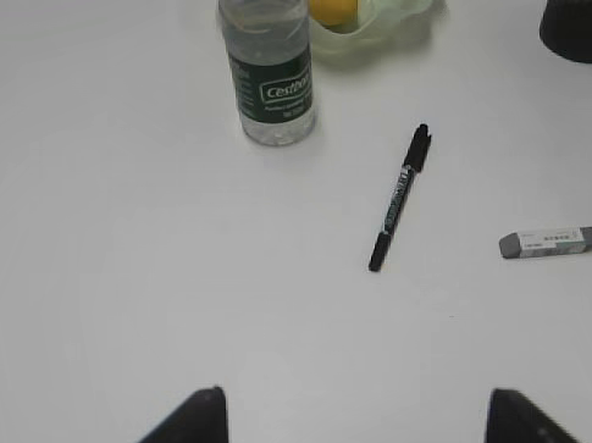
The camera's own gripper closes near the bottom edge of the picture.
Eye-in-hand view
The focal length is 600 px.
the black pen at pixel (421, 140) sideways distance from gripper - Right 2.2 in
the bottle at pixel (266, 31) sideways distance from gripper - Left 2.1 in
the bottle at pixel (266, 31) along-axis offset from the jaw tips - 12.5 in
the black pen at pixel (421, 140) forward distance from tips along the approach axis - 14.4 in
